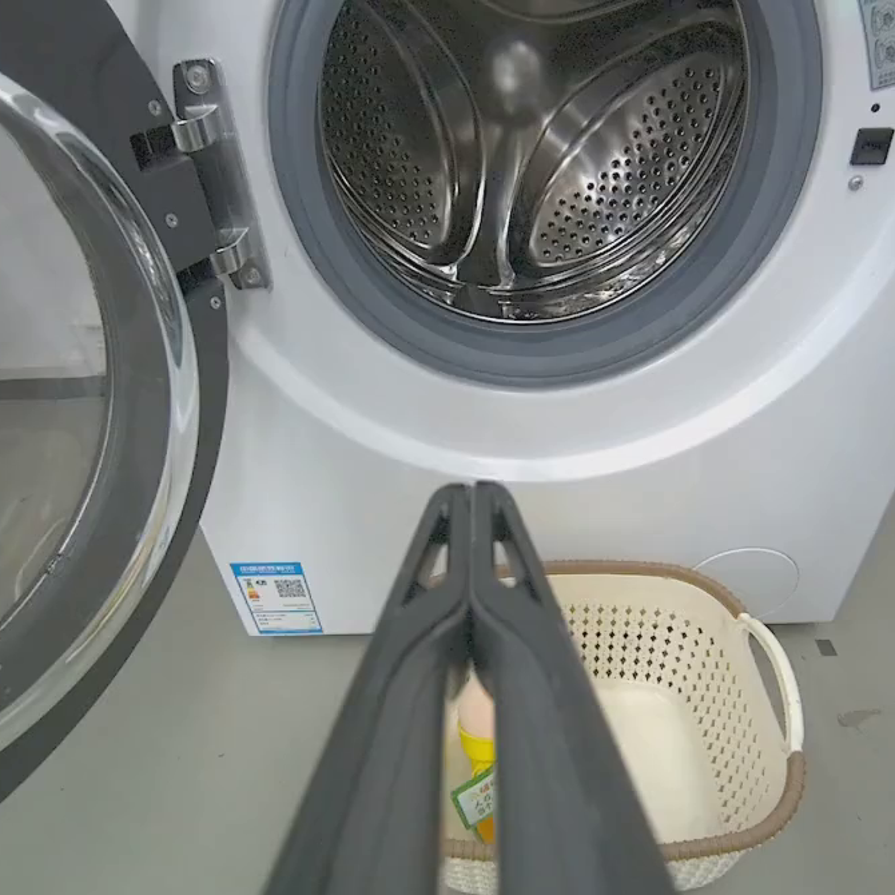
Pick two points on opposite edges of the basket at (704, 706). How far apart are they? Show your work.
True size ≈ 23.3 cm
Edges: (645, 563), (761, 843)
Apparent size = √((761 - 645)² + (843 - 563)²) = 303 px
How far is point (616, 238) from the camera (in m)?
0.468
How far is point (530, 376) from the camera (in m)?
0.505
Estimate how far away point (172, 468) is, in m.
0.310
